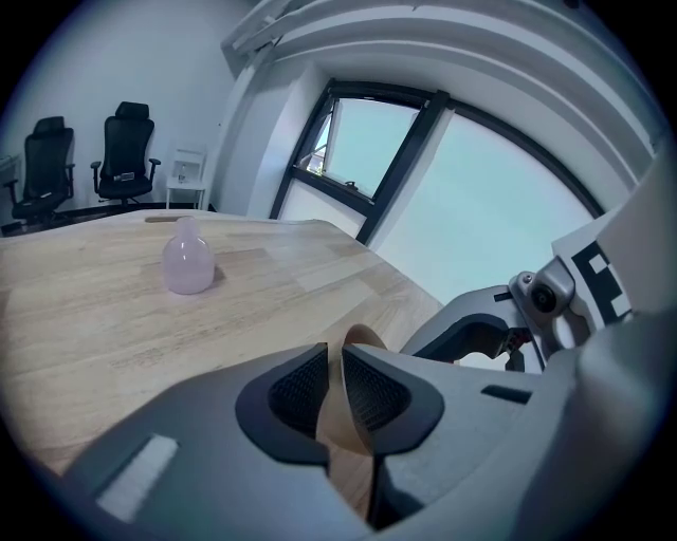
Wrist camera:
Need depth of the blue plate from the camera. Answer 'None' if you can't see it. None
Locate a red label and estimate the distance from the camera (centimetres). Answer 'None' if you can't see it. None
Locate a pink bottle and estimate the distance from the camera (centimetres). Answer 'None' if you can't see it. (189, 264), 16.4 centimeters
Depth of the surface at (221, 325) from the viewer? The surface at (221, 325) lies at roughly 16.4 centimeters from the camera.
